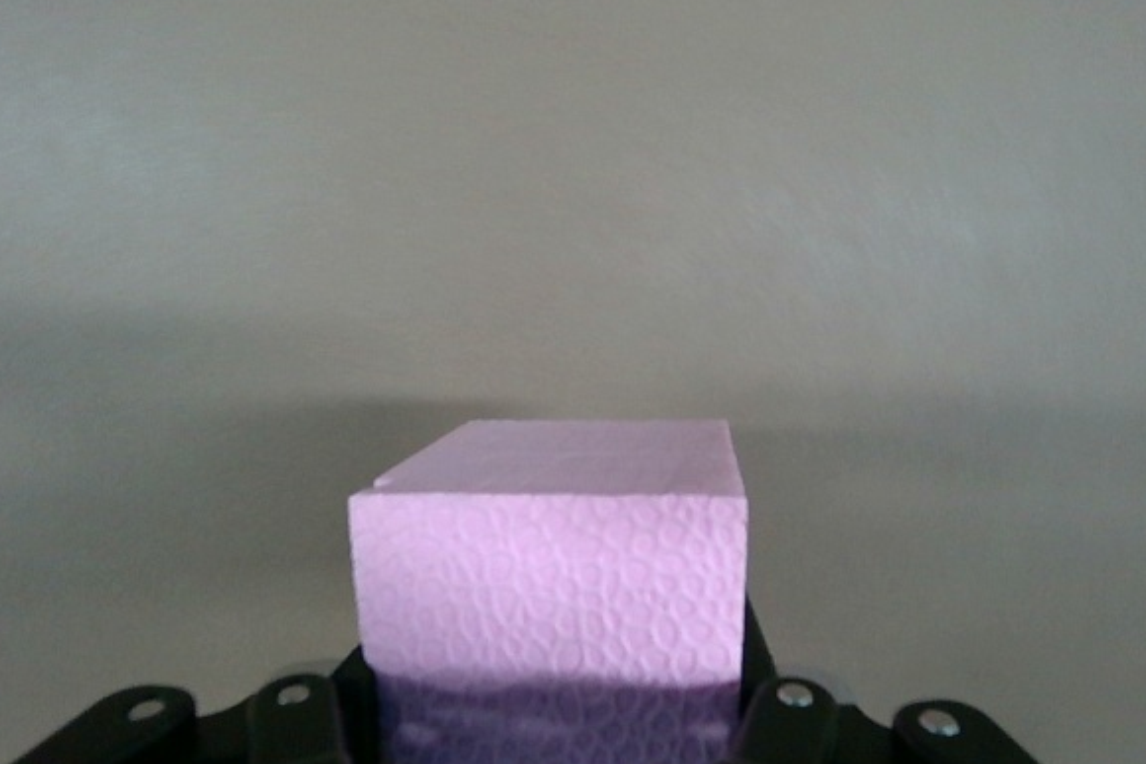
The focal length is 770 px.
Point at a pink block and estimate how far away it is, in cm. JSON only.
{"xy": [550, 569], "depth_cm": 11.4}
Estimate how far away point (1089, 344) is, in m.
0.31
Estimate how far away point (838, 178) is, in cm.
28.8
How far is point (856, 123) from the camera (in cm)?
28.7
